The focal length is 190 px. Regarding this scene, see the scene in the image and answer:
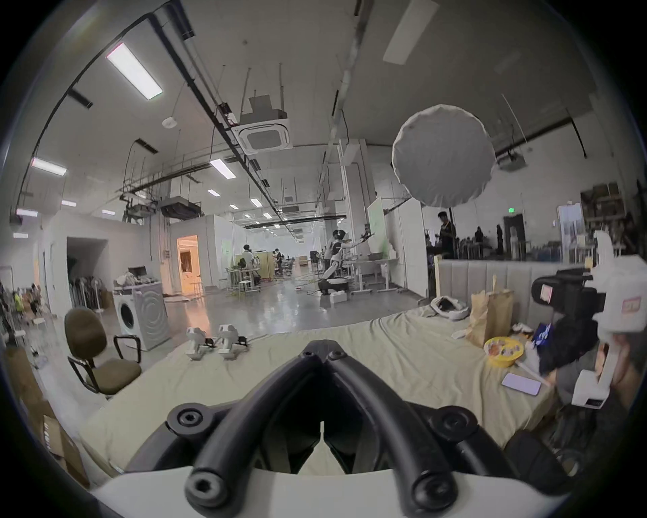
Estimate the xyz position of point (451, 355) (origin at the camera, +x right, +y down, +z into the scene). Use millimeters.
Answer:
(570, 427, 661)

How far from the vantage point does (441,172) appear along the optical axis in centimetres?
117.7

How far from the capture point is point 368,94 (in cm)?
387.2

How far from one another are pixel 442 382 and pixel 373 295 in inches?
138.69

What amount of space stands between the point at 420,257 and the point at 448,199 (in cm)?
190.6

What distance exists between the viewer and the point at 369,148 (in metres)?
6.656

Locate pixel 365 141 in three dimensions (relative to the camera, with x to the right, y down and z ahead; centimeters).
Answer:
(159.9, -450.2, 625.8)

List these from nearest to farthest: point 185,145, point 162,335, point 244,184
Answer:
point 162,335 → point 185,145 → point 244,184

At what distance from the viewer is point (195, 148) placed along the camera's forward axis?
4.808 meters

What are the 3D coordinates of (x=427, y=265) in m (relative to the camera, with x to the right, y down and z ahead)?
(1.706, 0.093, 2.854)

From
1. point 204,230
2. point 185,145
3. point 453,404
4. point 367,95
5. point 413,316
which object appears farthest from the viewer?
point 204,230

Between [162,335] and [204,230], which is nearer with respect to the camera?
[162,335]

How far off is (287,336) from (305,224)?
689.0 centimetres

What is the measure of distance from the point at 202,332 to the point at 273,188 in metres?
8.320

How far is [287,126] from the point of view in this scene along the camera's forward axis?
2831mm

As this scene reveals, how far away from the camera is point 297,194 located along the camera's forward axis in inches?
318.92

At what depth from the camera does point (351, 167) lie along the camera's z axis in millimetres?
6424

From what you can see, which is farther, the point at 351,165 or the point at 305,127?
the point at 351,165

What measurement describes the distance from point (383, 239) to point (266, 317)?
3070 mm

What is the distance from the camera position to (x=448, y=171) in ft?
3.779

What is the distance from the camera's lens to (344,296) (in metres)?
3.828

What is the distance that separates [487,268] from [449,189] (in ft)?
2.362
